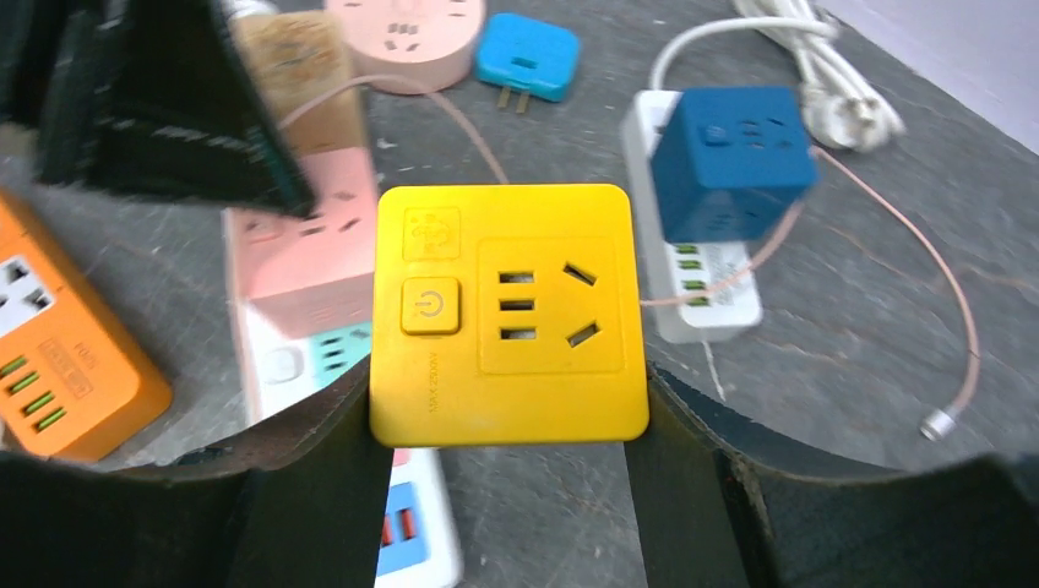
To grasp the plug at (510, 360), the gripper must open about 6 cm.
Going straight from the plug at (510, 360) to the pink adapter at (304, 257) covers 13 cm.
